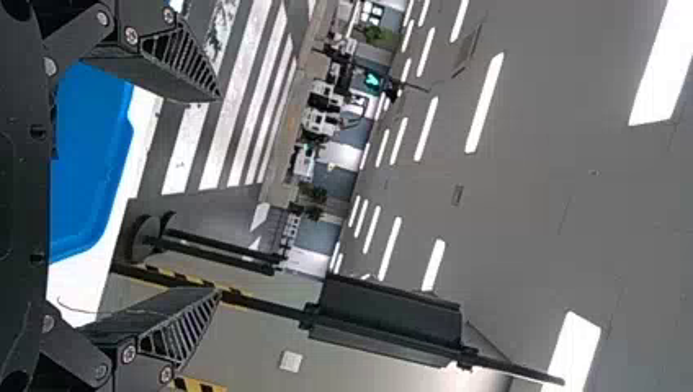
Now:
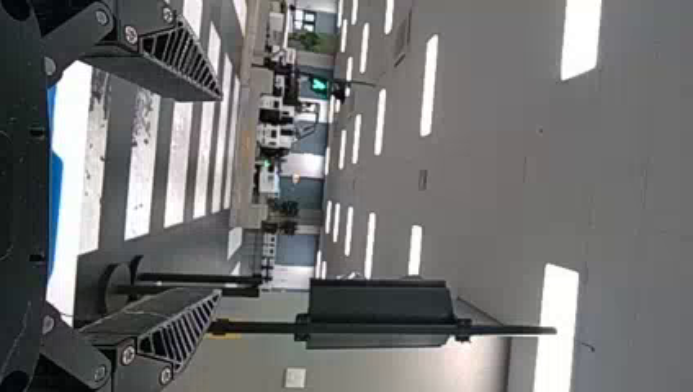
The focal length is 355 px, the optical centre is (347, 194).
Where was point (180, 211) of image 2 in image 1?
[216, 177]
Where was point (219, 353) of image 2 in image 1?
[225, 321]
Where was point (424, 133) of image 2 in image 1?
[468, 149]
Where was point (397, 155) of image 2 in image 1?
[437, 166]
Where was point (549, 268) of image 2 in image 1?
[571, 317]
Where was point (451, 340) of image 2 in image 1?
[453, 365]
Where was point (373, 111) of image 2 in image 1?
[421, 117]
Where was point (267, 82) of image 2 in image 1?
[322, 68]
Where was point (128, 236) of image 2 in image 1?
[165, 191]
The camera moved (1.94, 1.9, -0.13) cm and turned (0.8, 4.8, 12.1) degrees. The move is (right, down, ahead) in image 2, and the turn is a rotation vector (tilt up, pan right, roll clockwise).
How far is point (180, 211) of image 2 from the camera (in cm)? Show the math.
Same point in image 1: (216, 177)
Lens distortion: small
With the camera's turn undone = (216, 177) rotated by (-0.8, -4.8, -12.1) degrees = (181, 213)
Disparity in y = 213 − 211 = 2 px, too small to triangulate
Estimated depth ≈ 343.6 cm
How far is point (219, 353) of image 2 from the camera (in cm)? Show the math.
Same point in image 1: (225, 321)
Lens distortion: small
With the camera's turn undone = (225, 321) rotated by (-0.8, -4.8, -12.1) degrees = (222, 357)
Disparity in y = 357 − 353 = 4 px, too small to triangulate
Estimated depth ≈ 222.5 cm
